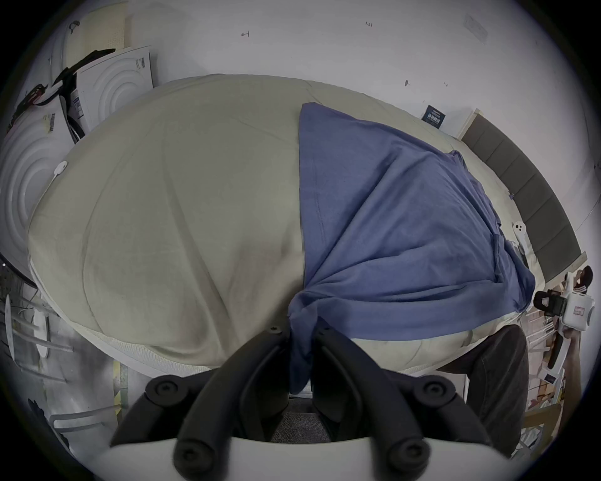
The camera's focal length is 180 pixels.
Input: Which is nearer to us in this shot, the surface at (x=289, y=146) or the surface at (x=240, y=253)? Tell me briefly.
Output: The surface at (x=240, y=253) is nearer the lens.
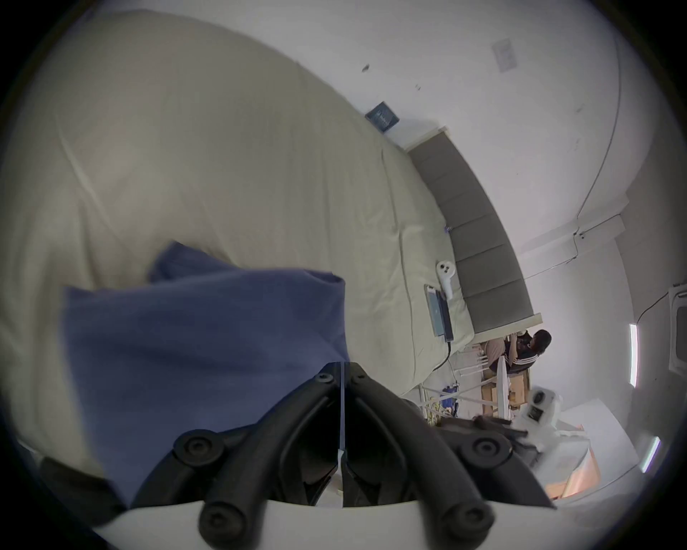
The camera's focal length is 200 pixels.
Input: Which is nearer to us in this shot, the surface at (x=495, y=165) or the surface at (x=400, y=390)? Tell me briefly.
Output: The surface at (x=400, y=390) is nearer the lens.
